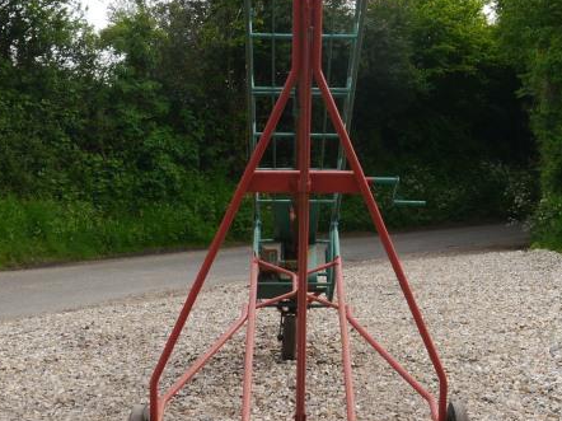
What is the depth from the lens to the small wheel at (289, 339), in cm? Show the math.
Opposite edges: (288, 311), (287, 361)
Actual span across the line of sight ~ 35.7 cm
Span in pixels = sqrt((288 - 287)**2 + (361 - 311)**2) = 50 px
Focal length ~ 1050 px
Depth = focal length * actual span / span in pixels = 1050 * 35.7 / 50 = 749.7 cm
